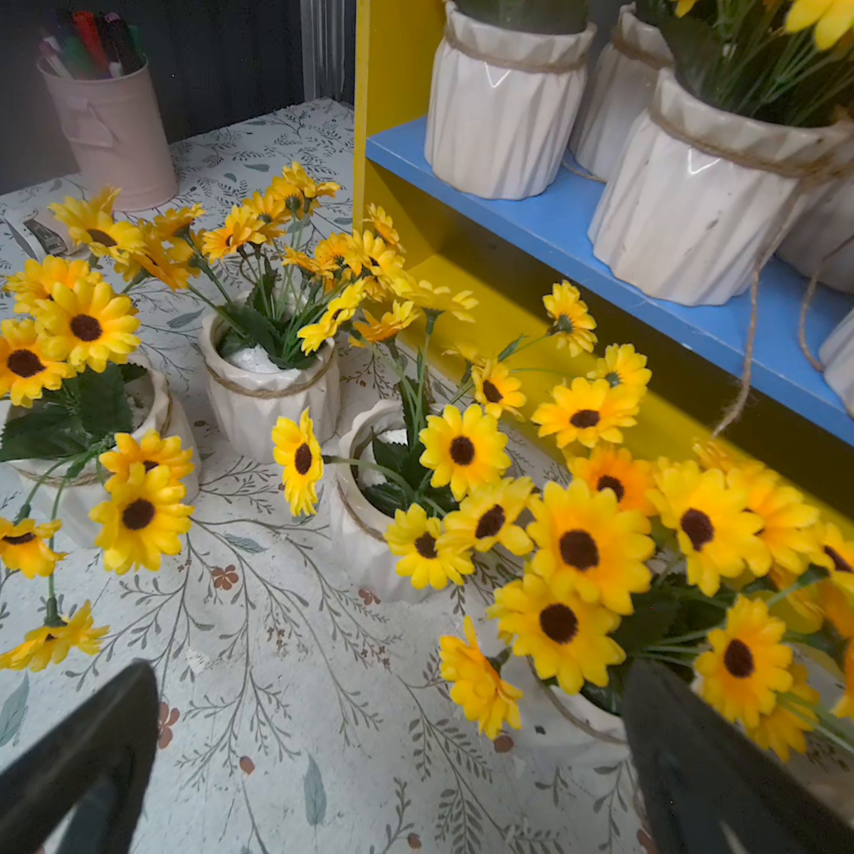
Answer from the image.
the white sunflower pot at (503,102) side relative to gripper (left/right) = right
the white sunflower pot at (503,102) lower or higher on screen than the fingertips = higher
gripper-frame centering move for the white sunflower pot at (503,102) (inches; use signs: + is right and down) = 2.2, -4.6
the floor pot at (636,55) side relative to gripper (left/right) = right
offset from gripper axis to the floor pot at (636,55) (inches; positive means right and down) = 5.7, -5.6
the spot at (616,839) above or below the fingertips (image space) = below
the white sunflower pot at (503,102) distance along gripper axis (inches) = 10.1
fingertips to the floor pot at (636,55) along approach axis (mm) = 298
